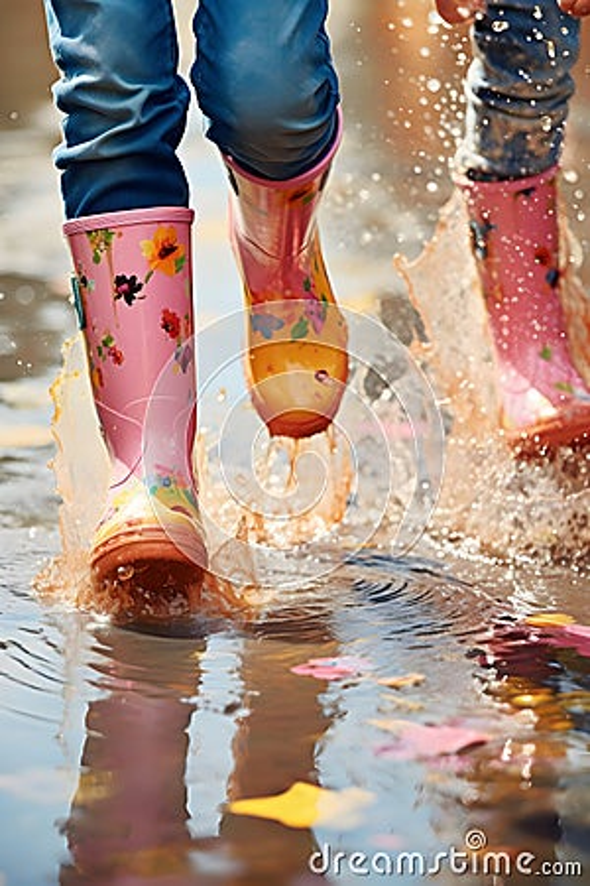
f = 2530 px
Query: Does the yellow leaf floating at [307, 806] sit beyond the 2.4 feet mark from the camera? Yes or no?
Result: yes
Query: What's the camera-distance offset of the point at [555, 91] beyond the point at [240, 713]? I need it in feet. No need to be exact.
Result: 2
Query: Is it the point at [38, 727] or the point at [315, 62] that's closer to the camera?
Result: point at [38, 727]
Query: The pink rubber boot at [144, 400] to the point at [315, 62], how far? I need it in feet. No need to be exact.
Result: 1
Query: From this vantage point, how far off is the boot sole at [150, 571]? I need it in feet. No need to be exact.
Result: 6
Query: Estimate the distance between the camera and the pink rubber boot at [144, 400]. I need it in feet. No need to be exact.
Result: 6
